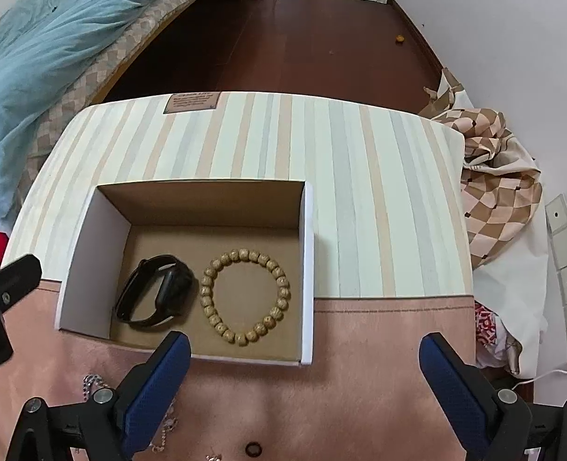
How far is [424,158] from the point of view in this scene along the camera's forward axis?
0.300m

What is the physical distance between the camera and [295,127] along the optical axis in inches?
12.49

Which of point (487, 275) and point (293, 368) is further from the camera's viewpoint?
point (487, 275)

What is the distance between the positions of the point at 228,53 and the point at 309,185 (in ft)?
4.358

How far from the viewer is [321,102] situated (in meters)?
0.338

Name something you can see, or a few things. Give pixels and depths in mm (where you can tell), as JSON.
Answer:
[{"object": "wooden bead bracelet", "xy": [246, 296]}, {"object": "cardboard box", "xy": [307, 263], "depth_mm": 169}, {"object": "black fitness band", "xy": [157, 291]}]

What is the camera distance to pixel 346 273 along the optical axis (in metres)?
0.240

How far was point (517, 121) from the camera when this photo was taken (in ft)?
2.003

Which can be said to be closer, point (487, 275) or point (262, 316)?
point (262, 316)

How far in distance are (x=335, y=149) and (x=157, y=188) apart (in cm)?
18.8

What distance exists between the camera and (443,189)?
11.07 inches

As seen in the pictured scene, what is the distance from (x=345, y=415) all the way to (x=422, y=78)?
4.659 ft

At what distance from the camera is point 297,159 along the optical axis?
29.5 centimetres

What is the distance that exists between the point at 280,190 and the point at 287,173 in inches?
3.39

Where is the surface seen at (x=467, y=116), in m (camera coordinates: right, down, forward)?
(0.443, -0.292, 0.564)

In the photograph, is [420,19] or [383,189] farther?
[420,19]

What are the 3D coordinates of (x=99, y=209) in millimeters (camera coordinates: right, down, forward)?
(-155, -20, 206)

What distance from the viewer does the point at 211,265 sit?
0.239 m
